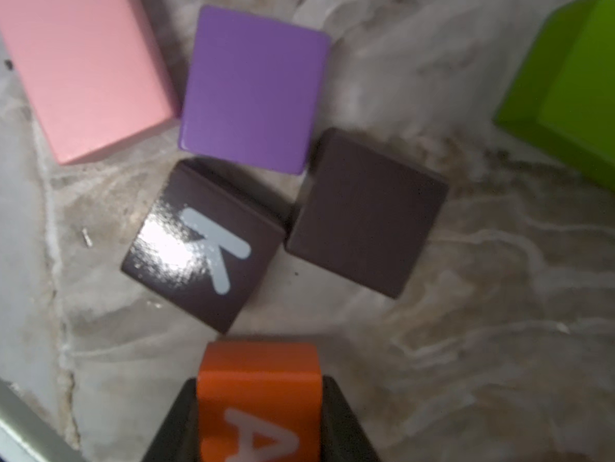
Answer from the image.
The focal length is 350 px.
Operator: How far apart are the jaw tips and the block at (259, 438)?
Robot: about 13mm
